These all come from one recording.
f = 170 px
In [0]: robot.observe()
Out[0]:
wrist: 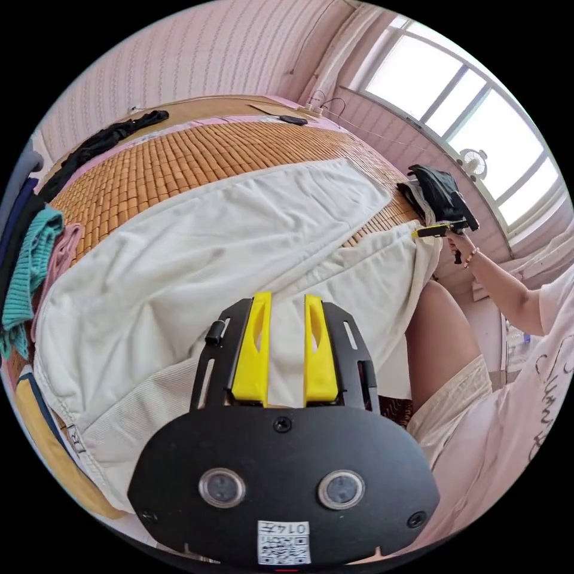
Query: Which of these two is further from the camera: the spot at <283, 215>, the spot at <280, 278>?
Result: spot at <283, 215>
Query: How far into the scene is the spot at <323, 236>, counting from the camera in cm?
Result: 28.9
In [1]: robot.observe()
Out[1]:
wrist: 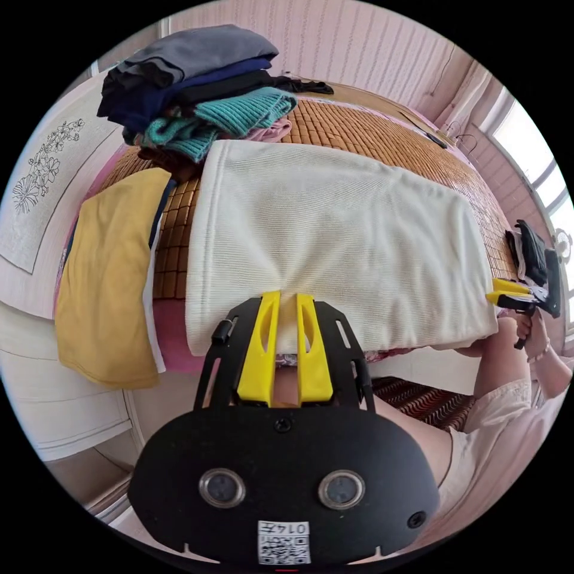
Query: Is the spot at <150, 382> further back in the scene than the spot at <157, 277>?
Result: No
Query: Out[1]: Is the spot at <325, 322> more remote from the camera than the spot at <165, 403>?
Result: No
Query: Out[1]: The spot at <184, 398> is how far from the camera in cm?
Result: 53.8
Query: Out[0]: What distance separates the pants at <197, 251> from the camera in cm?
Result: 21.3
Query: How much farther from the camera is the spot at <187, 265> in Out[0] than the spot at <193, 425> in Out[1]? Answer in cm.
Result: 16.0
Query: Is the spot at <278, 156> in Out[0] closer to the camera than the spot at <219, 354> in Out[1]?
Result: No
